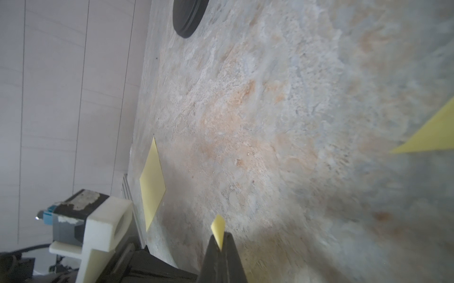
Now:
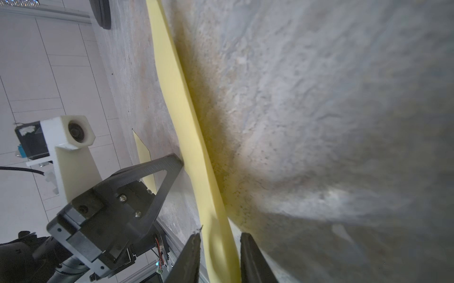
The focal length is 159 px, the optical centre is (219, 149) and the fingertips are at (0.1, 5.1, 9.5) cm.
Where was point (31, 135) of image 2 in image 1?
[69, 225]
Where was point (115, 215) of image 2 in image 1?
out of view
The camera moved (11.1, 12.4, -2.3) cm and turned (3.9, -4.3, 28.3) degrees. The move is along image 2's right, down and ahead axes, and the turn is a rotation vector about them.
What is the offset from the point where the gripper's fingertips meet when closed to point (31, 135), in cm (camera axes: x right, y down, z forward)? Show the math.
Same point in image 1: (69, 225)
Lens distortion: small
Without the rotation = (69, 225) rotated by (-3.9, 4.3, -28.3) degrees = (138, 294)
Shift in y = 294 - 135 = 159 px
Pixels from centre = 294 - 149 = 145 px
Depth = (focal length * move down - pixels from centre * move ahead) / shift = (159 * 12.4 - 145 * (-2.3)) / 159 = (1971.6 - (-333.5)) / 159 = 2305.1 / 159 = 14.5 cm
Right of the camera = (x - centre x) * depth / focal length = (31 - 219) * 14.5 / 159 = -17.1 cm
Down from the camera = (y - centre y) * depth / focal length = (135 - 149) * 14.5 / 159 = -1.3 cm
From the fingertips = (right, down, depth) - fingertips = (-17.1, -1.3, 14.5) - (0.1, 5.1, 9.5) = (-17.2, -6.4, 5.0) cm
Would closing now pinch that exact spot? no
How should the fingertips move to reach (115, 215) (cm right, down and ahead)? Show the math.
Same point in image 1: out of view, so can't triangulate
Depth by eye: about 16.7 cm
Right of the camera: about -10.9 cm
Down from the camera: about 6.4 cm
From the fingertips = (right, down, depth) - fingertips = (-10.9, 6.4, 16.7) - (0.1, 5.1, 9.5) = (-11.0, 1.3, 7.2) cm
Would closing now pinch that exact spot? no
